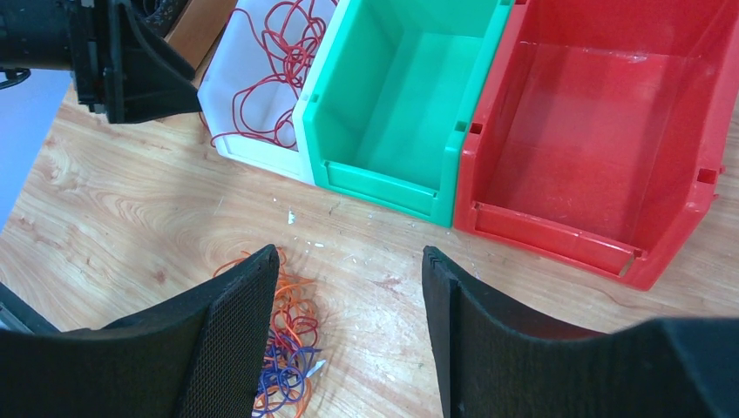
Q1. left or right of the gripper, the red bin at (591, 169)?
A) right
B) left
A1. A) right

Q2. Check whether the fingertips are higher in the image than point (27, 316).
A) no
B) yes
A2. B) yes

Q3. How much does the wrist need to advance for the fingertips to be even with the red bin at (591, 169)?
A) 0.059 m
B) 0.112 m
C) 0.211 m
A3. B) 0.112 m

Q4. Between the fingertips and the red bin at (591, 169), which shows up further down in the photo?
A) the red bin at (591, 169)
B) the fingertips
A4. B) the fingertips

